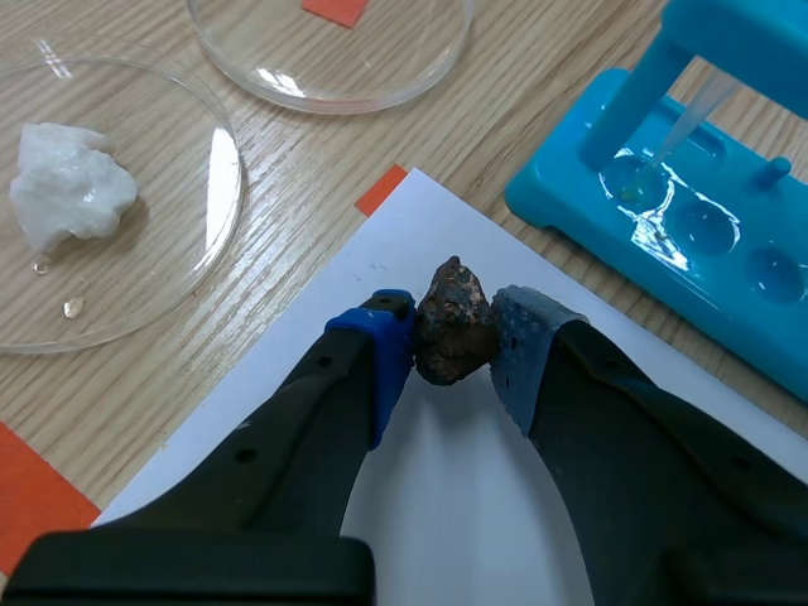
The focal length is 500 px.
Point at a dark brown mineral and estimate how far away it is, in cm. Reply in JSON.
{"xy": [453, 336], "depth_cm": 11.5}
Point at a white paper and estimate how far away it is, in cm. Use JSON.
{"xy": [442, 506], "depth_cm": 11.6}
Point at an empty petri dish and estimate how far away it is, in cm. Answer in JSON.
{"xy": [380, 78], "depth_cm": 15.6}
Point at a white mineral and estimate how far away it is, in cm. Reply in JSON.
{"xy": [71, 197], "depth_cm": 11.8}
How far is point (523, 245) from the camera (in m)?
0.142
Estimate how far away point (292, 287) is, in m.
0.130
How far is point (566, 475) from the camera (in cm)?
10.4
